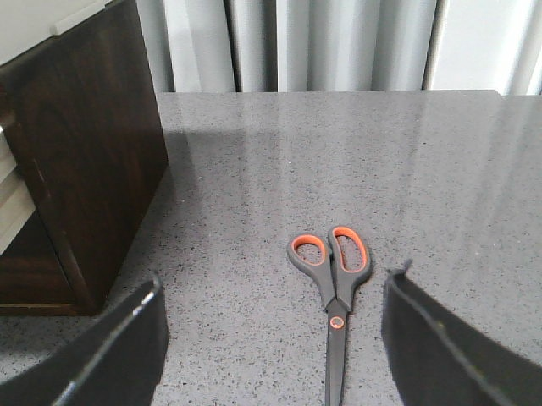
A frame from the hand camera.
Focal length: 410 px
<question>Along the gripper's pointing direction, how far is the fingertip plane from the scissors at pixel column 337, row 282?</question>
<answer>Approximately 209 millimetres.</answer>
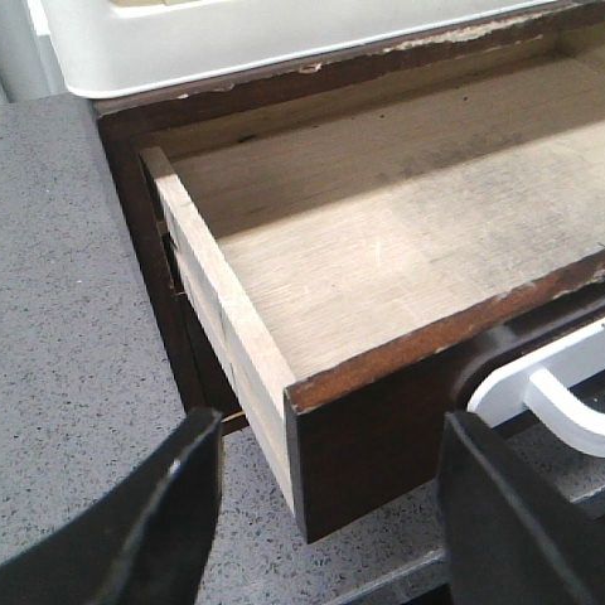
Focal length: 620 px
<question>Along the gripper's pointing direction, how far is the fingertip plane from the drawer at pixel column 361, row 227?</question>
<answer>Approximately 206 millimetres.</answer>
